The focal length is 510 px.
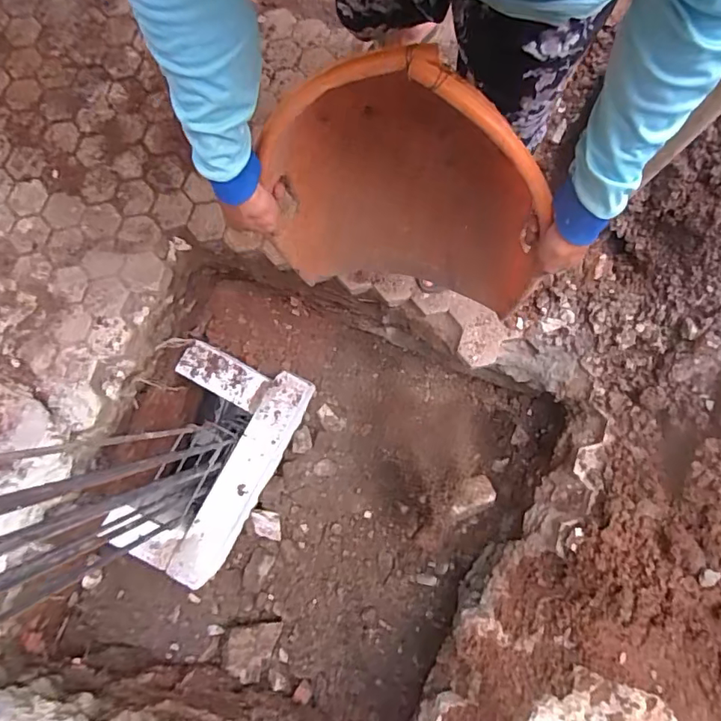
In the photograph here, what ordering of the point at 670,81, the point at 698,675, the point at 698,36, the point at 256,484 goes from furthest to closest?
1. the point at 256,484
2. the point at 698,675
3. the point at 670,81
4. the point at 698,36

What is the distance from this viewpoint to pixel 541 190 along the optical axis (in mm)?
501

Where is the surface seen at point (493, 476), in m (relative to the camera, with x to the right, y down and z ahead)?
(0.395, 0.327, 1.513)

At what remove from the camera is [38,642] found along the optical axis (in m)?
1.398

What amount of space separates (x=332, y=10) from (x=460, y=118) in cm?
104.1

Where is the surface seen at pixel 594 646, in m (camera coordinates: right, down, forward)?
(0.483, 0.573, 1.073)

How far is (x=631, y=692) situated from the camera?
3.396 ft

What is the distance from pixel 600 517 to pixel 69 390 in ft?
4.065

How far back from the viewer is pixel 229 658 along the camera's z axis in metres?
1.564

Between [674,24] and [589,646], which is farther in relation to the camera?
[589,646]

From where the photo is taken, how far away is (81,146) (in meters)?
1.341

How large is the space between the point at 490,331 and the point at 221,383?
0.762 meters

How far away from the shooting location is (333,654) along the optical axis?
1.517 meters

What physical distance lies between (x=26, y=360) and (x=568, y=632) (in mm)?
1338

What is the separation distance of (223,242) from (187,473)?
57.8 centimetres

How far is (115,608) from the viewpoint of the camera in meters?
1.566

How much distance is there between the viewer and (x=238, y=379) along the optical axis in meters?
1.508

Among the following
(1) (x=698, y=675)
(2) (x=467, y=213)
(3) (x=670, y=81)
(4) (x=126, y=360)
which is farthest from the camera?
(4) (x=126, y=360)

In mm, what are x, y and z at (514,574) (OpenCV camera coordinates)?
(373, 496, 1248)

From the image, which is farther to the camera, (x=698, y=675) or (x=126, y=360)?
(x=126, y=360)

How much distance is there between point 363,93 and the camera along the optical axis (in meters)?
0.599

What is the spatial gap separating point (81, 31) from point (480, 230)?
133.6 cm

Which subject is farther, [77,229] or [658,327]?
[77,229]
